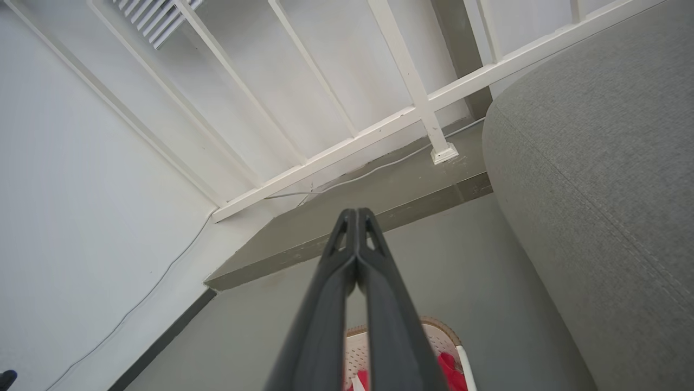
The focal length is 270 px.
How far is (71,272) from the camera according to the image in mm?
803

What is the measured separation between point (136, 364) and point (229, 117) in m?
0.992

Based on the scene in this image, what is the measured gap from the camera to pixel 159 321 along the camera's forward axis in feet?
3.216

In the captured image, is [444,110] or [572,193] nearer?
[572,193]

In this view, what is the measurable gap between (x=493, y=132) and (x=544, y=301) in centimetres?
30.7

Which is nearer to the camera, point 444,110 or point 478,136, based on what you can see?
point 478,136

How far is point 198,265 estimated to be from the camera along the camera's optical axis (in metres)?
1.021

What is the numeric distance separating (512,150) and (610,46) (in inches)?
6.26

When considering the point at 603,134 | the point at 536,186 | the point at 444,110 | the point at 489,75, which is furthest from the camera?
the point at 444,110

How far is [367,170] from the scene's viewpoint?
1001 mm

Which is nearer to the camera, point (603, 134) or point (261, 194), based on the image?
point (603, 134)

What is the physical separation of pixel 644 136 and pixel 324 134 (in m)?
0.922

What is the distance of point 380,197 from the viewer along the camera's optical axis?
2.692ft

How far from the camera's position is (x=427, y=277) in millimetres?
609

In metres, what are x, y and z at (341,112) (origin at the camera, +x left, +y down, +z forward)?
(0.015, -0.228, 0.738)

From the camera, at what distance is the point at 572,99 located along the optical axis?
0.281m

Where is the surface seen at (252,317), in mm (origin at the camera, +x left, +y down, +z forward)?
(300, 393, 845)

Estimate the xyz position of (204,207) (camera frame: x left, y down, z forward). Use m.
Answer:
(0.535, 0.049, 0.992)

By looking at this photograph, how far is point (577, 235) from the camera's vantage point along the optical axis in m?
0.223

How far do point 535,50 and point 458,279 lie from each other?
55.4 centimetres

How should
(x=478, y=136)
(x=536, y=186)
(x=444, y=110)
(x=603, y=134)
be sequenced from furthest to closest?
(x=444, y=110) > (x=478, y=136) > (x=536, y=186) > (x=603, y=134)

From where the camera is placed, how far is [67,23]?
2.293ft

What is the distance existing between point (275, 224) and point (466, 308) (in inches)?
30.91
